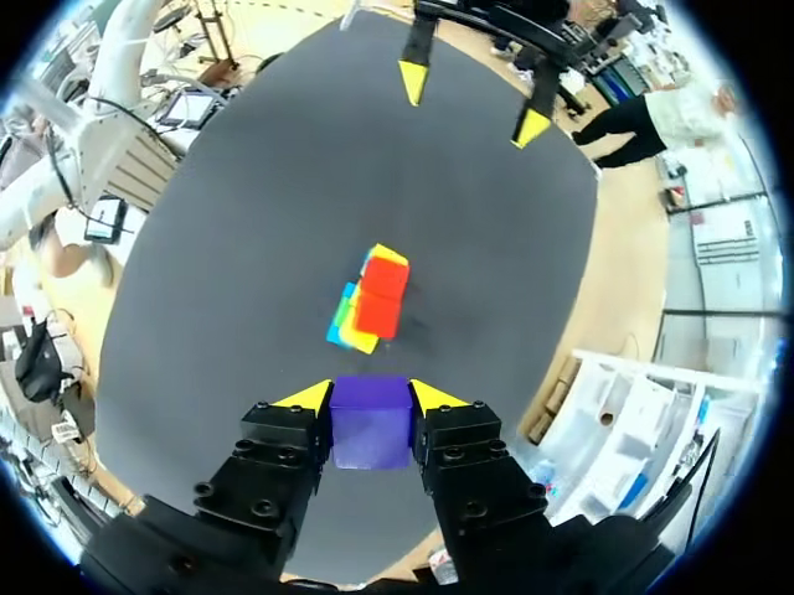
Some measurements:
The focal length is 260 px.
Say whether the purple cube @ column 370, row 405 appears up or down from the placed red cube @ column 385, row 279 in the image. down
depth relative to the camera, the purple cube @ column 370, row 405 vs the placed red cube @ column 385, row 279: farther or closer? closer
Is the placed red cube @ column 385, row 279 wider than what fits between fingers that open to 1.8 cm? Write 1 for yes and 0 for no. 1
